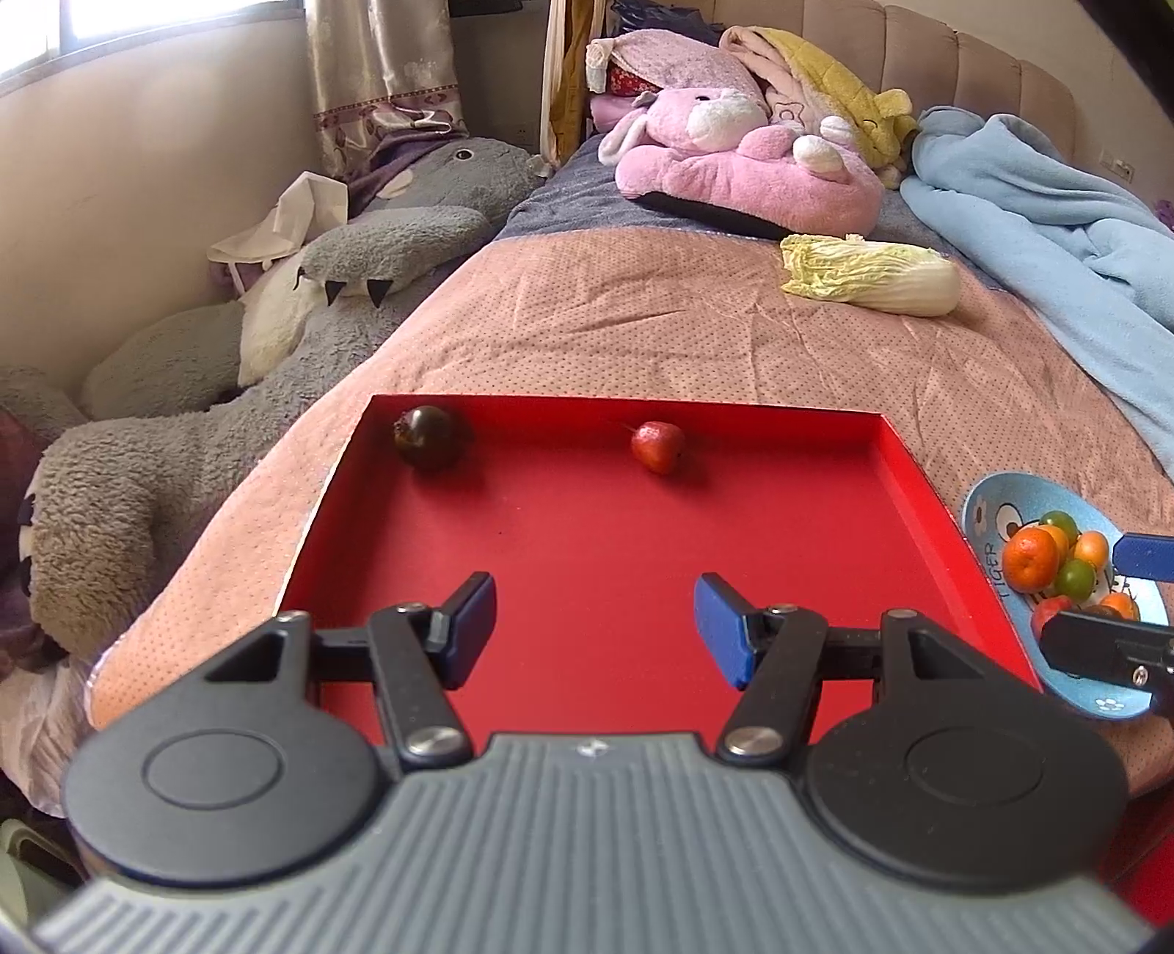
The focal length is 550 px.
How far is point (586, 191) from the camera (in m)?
0.76
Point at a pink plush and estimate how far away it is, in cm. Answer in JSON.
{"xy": [711, 147], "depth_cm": 63.0}
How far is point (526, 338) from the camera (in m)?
0.42
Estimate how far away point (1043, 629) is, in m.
0.22
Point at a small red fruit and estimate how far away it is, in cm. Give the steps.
Position in the image: (658, 445)
Edge pixels: (632, 438), (682, 454)
Size in pixels = sqrt((682 - 632)^2 + (454 - 438)^2) = 52 px
Real size ≈ 3.0 cm
Distance = focal length * real size / size in pixels = 550 * 3.0 / 52 = 31.7 cm
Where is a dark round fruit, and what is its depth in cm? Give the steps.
Position in the image: (430, 439)
Edge pixels: (430, 405), (430, 470)
Size in pixels = 470 - 405 = 65 px
Real size ≈ 3.6 cm
Distance = focal length * real size / size in pixels = 550 * 3.6 / 65 = 30.5 cm
